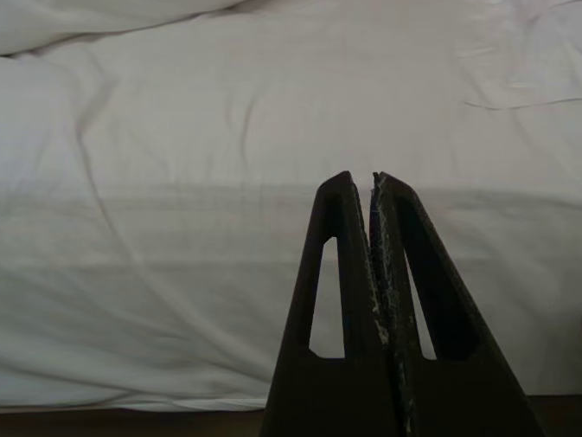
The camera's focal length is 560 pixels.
| closest between the point at (295, 4) and the point at (414, 42) | the point at (414, 42) |
| the point at (51, 350) distance from lens | 48.0 cm |
| camera range to the point at (377, 89) | 45.5 cm |
| the point at (254, 41) compared to the point at (269, 241), nearer | the point at (269, 241) |
